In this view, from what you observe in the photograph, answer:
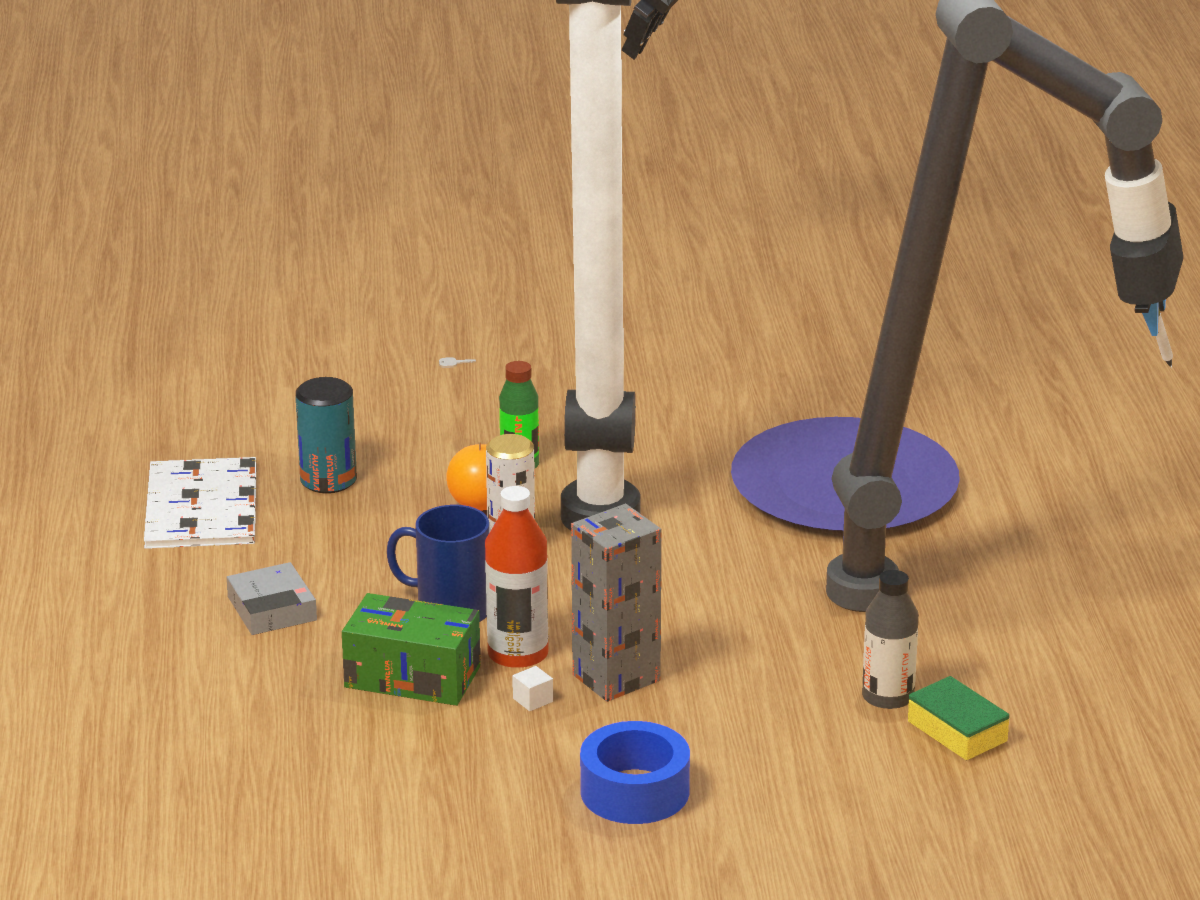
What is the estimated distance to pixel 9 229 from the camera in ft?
14.189

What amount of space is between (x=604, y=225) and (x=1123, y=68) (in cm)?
162.1

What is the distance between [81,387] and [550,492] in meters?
0.633

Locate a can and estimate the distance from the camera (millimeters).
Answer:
[326,434], 3667 millimeters

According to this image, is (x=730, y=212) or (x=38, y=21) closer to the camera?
(x=730, y=212)

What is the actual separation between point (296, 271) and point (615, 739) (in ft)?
3.963

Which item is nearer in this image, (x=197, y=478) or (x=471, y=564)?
(x=471, y=564)

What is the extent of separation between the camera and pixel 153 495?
3687mm

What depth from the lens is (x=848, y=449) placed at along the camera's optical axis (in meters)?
3.788

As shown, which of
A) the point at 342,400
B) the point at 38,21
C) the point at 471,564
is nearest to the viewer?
the point at 471,564

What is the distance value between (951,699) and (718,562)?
1.303ft

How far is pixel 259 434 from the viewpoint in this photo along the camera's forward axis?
3832 mm

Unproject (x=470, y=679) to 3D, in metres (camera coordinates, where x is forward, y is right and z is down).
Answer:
(3.362, -0.136, 0.240)

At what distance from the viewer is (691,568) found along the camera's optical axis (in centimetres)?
356.4

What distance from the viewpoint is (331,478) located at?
12.126 feet

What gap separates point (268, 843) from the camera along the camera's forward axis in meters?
3.123

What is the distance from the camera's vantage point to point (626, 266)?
13.853 ft

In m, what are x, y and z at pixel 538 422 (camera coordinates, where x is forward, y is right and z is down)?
(3.740, -0.072, -0.032)
